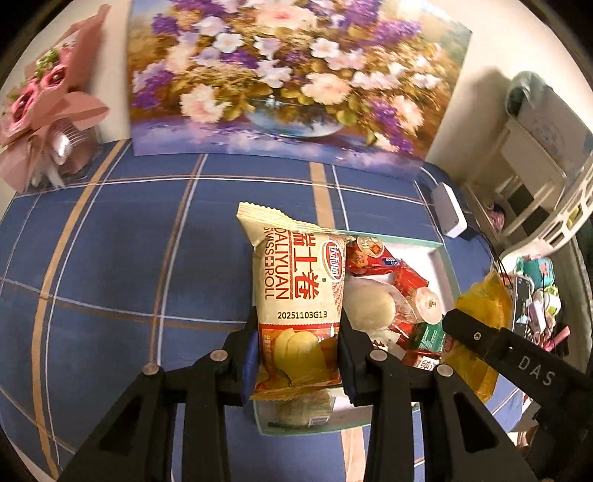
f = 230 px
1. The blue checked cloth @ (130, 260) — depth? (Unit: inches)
9.5 inches
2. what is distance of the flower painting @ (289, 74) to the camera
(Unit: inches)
10.7 inches
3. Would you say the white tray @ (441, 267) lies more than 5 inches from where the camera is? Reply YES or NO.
YES
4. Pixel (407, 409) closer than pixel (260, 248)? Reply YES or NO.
YES
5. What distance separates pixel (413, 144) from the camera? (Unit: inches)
14.6 inches
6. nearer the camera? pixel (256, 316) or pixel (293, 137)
pixel (256, 316)
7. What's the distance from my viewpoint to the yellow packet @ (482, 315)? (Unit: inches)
4.3 inches
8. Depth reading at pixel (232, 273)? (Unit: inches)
10.4 inches
